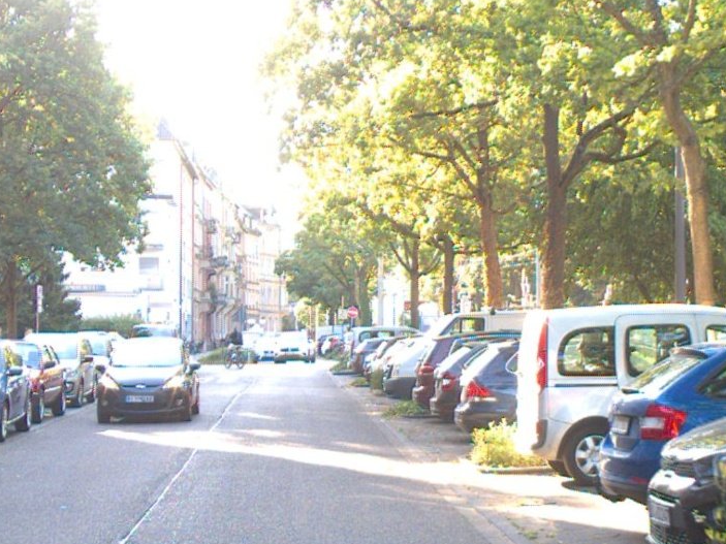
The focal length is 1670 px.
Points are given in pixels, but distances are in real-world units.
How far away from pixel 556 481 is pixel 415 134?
2020 centimetres

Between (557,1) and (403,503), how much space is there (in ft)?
34.7

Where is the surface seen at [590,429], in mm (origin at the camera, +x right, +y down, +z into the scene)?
(2373, 1576, 17439)

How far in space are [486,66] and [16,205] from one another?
3597 centimetres

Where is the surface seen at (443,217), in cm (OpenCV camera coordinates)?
(227, -149, 4734)

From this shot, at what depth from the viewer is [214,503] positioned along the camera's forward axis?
15.4 m

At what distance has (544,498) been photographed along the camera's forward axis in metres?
16.1

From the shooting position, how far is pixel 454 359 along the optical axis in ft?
83.1

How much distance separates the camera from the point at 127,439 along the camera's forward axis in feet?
82.2

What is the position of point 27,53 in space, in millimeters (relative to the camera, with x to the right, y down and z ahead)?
(-10840, -6722, 53921)

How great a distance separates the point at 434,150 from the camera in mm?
43863

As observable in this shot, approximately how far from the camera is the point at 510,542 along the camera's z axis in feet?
41.5

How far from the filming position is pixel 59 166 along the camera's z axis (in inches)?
2181

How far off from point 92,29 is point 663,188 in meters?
18.8

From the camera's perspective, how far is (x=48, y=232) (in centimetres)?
5300

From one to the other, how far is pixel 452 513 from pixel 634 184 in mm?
36661

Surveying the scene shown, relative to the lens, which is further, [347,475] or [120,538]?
[347,475]

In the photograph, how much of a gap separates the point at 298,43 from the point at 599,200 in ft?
62.3

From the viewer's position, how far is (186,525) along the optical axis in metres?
13.5
